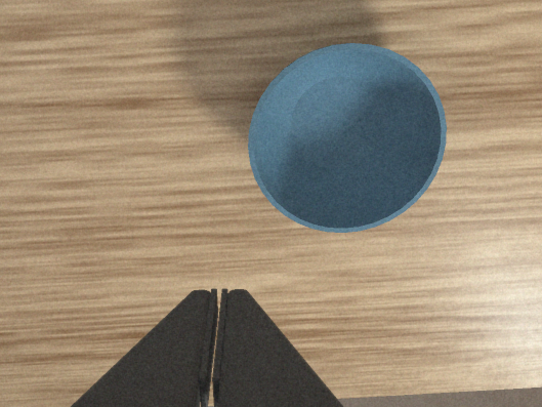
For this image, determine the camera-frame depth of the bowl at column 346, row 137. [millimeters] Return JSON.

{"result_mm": 343}

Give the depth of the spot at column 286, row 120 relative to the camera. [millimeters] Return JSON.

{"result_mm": 335}

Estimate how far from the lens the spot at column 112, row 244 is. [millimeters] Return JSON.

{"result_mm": 376}

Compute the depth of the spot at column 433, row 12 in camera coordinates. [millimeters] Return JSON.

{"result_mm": 317}

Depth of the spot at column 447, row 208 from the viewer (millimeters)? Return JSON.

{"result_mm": 370}

